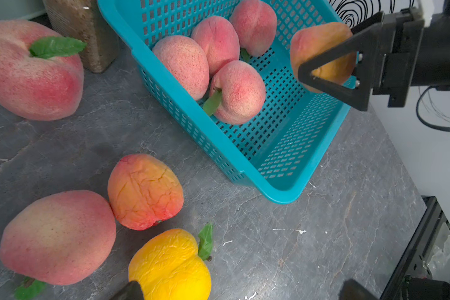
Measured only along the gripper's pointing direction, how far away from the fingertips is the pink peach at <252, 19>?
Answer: 0.333 m.
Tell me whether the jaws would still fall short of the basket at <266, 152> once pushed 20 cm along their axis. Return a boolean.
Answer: True
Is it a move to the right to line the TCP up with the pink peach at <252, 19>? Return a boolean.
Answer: True
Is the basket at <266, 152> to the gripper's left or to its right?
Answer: Right.
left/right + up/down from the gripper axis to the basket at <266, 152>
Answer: Right: 0.043 m; down: 0.042 m.
